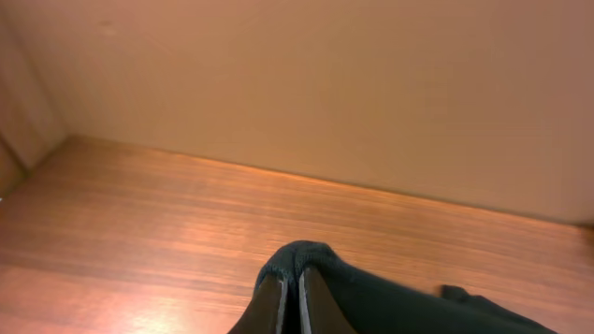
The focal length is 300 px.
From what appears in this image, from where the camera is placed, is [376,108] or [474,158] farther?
[474,158]

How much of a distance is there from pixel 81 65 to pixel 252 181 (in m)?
0.347

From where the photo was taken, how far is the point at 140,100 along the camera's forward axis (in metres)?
0.535

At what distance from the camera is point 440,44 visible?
1.245 ft

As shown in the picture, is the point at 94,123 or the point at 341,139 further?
the point at 94,123

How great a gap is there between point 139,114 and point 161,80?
0.343 ft

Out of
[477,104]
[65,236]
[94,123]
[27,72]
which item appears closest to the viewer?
[477,104]

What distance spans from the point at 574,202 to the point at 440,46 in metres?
0.404

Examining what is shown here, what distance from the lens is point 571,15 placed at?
0.334m

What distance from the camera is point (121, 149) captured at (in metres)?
0.617

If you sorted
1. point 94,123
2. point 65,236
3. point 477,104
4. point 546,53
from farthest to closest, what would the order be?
point 94,123 → point 65,236 → point 477,104 → point 546,53

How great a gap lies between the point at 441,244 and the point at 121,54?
610 millimetres

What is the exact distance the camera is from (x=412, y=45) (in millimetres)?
386

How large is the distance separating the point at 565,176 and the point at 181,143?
26.78 inches

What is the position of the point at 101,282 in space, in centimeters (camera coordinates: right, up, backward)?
(-27.8, -16.3, -42.7)

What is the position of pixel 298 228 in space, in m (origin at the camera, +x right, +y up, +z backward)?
(0.003, -0.105, -0.516)

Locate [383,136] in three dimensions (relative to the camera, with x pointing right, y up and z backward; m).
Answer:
(0.143, 0.051, -0.498)

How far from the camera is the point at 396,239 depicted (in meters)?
0.514

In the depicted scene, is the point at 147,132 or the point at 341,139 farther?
the point at 147,132

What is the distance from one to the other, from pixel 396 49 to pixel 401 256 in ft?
1.047

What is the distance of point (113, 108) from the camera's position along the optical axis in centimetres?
56.1

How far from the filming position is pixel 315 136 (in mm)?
524

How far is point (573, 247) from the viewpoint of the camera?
0.532 metres
